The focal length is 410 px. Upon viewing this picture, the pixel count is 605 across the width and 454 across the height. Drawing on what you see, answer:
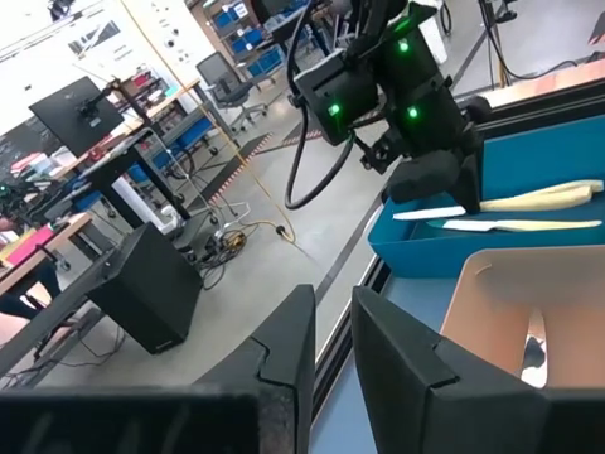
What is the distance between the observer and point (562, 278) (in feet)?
1.173

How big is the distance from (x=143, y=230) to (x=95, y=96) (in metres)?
1.233

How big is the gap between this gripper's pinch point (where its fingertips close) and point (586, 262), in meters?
0.320

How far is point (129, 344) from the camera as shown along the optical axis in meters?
2.607

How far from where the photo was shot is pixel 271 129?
4.833m

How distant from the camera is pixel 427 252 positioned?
46.4 cm

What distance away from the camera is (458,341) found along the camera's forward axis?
0.353m

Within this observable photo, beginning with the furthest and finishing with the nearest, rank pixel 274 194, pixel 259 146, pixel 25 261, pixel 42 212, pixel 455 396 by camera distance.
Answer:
pixel 259 146 > pixel 274 194 > pixel 42 212 > pixel 25 261 > pixel 455 396

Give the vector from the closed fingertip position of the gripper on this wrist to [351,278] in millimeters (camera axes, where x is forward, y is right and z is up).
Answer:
(1888, 227, -229)

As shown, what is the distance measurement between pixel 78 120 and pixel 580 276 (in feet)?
10.151

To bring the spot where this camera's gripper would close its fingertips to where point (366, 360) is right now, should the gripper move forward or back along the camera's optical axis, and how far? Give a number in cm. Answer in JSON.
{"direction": "back", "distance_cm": 2.0}

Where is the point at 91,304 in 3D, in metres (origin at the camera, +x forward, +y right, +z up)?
(2.886, -1.516, -0.556)

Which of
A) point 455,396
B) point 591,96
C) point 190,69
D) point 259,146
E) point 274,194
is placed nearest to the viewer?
point 455,396

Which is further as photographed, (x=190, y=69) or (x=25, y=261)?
(x=190, y=69)

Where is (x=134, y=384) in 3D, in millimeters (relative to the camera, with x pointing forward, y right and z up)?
(2237, -937, -874)

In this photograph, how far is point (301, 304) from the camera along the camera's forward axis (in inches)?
3.56

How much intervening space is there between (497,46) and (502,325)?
894 mm

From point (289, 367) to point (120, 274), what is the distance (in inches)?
89.25

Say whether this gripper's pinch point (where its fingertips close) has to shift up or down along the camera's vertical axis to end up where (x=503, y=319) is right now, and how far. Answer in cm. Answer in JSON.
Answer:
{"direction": "down", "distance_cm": 6.9}

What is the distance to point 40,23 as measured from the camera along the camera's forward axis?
428.8cm

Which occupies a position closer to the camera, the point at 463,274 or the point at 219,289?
the point at 463,274

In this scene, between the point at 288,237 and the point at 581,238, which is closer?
the point at 581,238

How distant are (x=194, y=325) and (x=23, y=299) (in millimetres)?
1671

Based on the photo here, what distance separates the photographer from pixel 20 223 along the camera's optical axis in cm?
268.6

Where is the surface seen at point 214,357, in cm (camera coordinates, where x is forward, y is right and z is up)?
(206.0, -44.6, -66.3)

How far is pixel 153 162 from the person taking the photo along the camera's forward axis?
366.7 centimetres

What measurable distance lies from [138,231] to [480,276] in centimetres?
242.6
